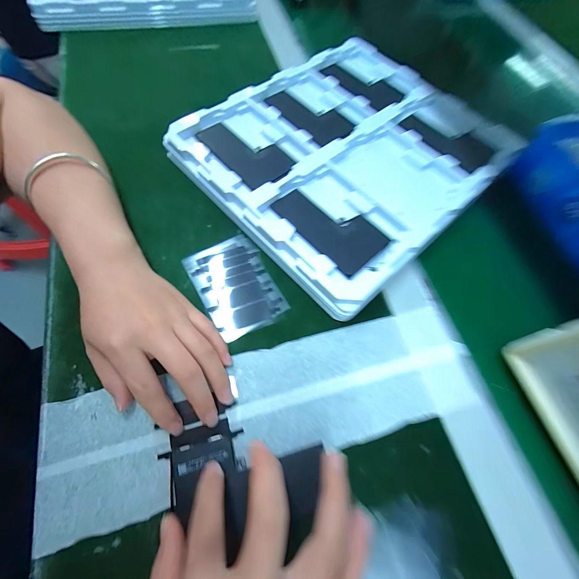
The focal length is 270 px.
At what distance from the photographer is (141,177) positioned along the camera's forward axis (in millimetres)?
305

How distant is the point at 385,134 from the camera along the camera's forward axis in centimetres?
33.4

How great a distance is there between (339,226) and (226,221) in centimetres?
11.8

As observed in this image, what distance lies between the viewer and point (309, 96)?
362 mm

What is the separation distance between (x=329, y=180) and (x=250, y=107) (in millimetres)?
146

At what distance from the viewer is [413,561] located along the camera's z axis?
0.608ft

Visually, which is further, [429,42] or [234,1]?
[429,42]

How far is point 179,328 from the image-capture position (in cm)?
20.6

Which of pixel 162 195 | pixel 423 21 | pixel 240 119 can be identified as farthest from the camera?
pixel 423 21

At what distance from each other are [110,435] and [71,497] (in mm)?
41

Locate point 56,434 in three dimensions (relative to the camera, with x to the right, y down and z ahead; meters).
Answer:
(-0.172, 0.106, 0.202)

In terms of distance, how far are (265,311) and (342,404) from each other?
0.336 feet

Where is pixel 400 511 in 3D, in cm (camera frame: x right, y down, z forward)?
(8.0, 15.9, 19.7)

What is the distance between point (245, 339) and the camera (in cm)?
24.0

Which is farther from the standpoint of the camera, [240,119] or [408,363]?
[240,119]

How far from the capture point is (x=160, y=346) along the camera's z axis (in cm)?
19.2

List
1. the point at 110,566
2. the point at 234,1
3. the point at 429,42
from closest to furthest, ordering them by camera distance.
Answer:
the point at 110,566, the point at 234,1, the point at 429,42

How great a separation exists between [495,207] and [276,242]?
1.017 feet

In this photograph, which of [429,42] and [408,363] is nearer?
[408,363]

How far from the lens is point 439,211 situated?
285mm

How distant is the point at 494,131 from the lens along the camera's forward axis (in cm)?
34.6

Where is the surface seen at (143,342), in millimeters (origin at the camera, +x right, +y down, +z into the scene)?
(-101, 37, 189)

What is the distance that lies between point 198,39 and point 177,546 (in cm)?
61.4
